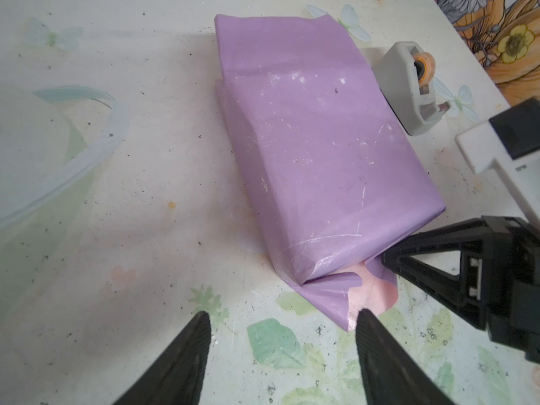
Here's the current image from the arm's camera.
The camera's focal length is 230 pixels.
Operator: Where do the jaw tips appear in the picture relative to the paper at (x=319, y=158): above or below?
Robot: below
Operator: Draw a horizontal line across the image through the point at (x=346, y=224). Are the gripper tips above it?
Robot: no
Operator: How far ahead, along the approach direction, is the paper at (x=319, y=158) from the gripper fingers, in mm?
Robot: 93mm
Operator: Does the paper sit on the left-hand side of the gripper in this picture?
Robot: no
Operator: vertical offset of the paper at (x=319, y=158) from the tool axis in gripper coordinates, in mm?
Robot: up: 38mm
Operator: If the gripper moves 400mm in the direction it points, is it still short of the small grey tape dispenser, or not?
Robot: no
